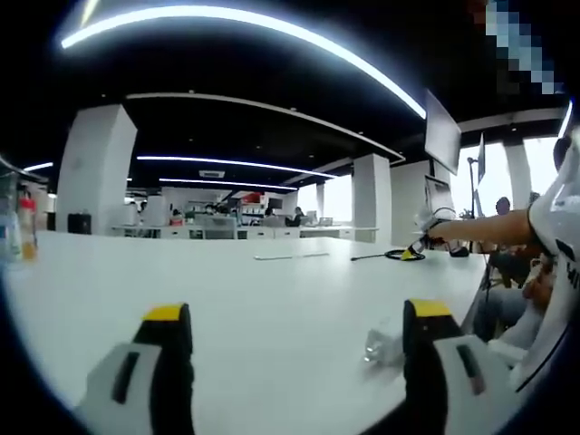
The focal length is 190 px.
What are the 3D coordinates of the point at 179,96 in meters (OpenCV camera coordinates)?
(-1.623, -1.717, 1.961)

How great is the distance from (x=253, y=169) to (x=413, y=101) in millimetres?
4938

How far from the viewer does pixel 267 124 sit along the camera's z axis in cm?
345.7

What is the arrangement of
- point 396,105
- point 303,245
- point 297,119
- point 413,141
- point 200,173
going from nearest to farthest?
point 303,245 < point 396,105 < point 297,119 < point 413,141 < point 200,173

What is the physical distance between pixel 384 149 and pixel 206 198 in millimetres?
5584

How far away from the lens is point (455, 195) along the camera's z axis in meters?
3.538

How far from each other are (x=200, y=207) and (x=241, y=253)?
5.884 m

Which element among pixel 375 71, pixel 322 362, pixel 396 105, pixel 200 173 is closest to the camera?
pixel 322 362

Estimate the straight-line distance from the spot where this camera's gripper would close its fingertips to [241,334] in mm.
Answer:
124

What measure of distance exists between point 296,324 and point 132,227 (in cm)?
258.4

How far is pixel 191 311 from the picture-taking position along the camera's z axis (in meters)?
0.227

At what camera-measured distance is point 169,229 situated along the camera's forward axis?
6.635ft

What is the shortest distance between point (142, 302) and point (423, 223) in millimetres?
722

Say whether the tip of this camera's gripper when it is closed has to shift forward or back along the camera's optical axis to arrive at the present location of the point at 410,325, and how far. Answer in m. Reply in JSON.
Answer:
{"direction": "back", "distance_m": 0.051}

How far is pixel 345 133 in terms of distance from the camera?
12.654ft

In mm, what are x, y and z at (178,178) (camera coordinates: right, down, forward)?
(-3843, -1259, 5439)

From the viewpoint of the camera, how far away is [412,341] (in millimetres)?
62

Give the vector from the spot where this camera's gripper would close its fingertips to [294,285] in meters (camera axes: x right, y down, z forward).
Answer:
(0.005, 0.093, 0.255)

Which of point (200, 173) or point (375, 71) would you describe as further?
point (200, 173)

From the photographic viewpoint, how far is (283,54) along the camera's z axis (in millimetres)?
1747

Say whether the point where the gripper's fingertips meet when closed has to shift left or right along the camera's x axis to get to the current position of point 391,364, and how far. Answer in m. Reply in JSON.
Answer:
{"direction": "right", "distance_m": 0.094}

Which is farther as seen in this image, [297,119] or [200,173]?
[200,173]

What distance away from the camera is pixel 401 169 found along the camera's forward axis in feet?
16.896

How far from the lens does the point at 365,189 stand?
15.820ft

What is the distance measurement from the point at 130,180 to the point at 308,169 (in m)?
6.196

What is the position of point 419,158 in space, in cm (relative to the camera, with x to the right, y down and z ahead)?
(376.7, -176.1, 463.7)

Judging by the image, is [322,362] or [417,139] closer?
[322,362]
